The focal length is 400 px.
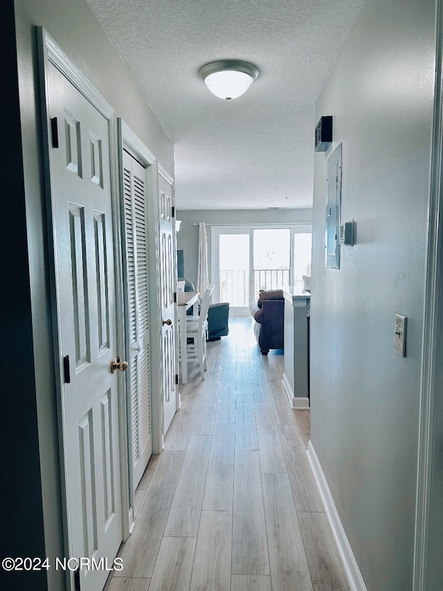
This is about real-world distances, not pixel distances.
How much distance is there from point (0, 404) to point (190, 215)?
27.2 ft

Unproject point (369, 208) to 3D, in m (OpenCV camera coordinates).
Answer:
(0.56, -0.33, 1.52)

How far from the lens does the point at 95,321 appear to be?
5.21ft

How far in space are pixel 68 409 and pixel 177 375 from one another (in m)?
2.44

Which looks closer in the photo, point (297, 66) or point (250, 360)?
point (297, 66)

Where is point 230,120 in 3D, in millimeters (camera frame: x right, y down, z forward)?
(64, -1297, 2979)

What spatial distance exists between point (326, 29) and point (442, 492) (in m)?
1.82

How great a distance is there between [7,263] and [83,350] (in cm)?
48

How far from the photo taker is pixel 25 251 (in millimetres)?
1084

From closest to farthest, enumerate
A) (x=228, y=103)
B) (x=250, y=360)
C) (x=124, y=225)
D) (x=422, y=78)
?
1. (x=422, y=78)
2. (x=124, y=225)
3. (x=228, y=103)
4. (x=250, y=360)

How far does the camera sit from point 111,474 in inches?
70.9

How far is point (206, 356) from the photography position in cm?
557

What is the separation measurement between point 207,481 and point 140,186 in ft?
6.33

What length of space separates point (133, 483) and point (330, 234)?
5.57 feet

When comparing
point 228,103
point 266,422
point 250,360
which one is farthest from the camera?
point 250,360

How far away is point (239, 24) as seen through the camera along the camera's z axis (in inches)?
67.3

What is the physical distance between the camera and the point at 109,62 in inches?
71.4

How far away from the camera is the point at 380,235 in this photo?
139 cm

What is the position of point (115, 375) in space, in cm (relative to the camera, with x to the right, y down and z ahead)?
(-49, 37, 187)

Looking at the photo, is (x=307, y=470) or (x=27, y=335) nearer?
(x=27, y=335)

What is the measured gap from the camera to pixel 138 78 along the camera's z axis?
2.25m

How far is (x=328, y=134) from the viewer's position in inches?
86.5

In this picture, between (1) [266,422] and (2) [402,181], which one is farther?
(1) [266,422]
